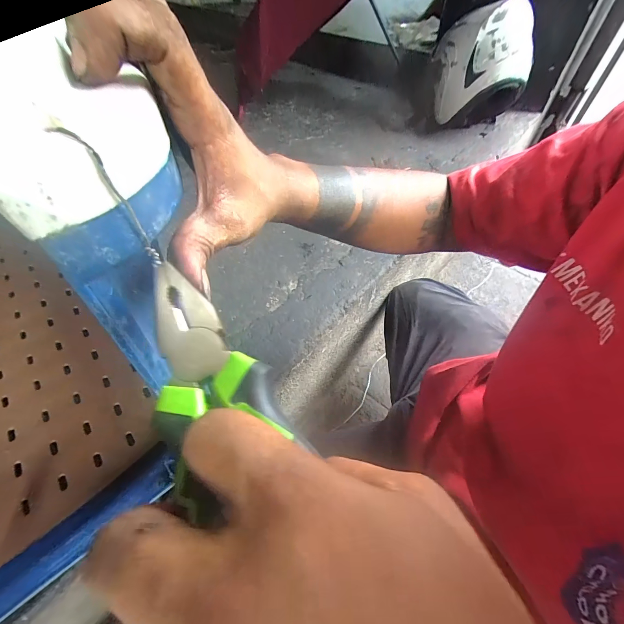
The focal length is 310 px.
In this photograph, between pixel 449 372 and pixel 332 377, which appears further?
pixel 332 377

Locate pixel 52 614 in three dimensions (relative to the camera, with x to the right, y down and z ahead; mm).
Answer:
(-259, 303, 314)

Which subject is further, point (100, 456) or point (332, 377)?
point (332, 377)

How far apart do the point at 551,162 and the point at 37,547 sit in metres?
0.57

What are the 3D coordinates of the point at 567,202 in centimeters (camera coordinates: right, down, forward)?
(19.9, -8.5, 24.4)

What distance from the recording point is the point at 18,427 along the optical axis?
14.93 inches

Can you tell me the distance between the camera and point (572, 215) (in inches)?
9.71

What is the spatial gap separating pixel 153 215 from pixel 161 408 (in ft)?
0.28

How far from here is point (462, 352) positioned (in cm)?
48.3

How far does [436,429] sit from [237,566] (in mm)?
316

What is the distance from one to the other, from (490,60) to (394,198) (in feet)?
2.39

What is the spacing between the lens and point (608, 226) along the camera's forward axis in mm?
217

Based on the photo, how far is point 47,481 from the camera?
13.57 inches

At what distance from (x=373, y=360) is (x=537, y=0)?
876 millimetres

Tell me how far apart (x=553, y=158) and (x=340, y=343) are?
1.351 feet

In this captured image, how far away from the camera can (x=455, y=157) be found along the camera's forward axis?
0.81 m

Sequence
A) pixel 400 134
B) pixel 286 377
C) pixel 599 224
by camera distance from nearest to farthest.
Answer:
pixel 599 224, pixel 286 377, pixel 400 134

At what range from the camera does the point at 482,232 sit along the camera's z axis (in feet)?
0.96

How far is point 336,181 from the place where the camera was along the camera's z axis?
0.25 metres

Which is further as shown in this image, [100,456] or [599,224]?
[100,456]

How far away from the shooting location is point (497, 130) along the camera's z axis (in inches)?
35.49

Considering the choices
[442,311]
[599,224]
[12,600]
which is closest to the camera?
[599,224]

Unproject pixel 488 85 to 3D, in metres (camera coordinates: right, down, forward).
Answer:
(0.426, -0.546, 0.755)
